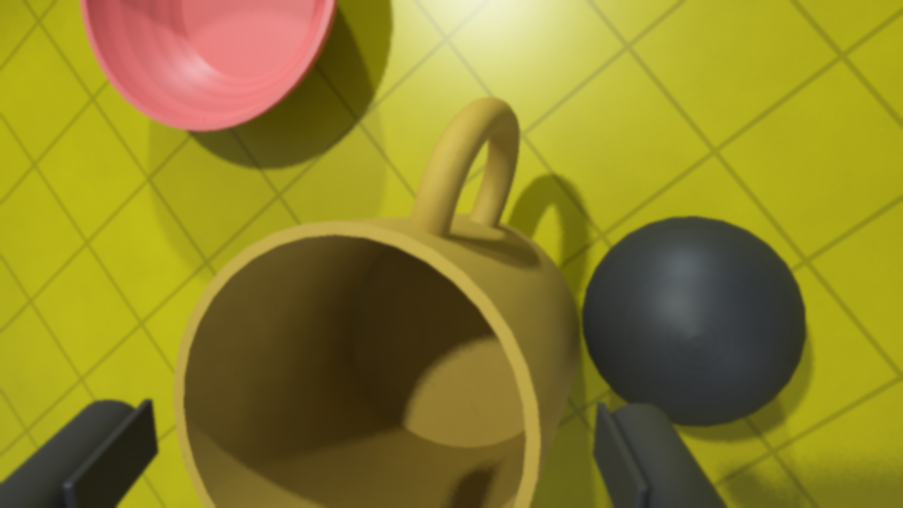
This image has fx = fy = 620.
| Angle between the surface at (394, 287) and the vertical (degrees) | 90° |
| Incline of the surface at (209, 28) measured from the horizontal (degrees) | 0° |
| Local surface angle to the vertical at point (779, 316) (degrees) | 47° |
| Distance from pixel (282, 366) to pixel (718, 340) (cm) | 12.7 cm |
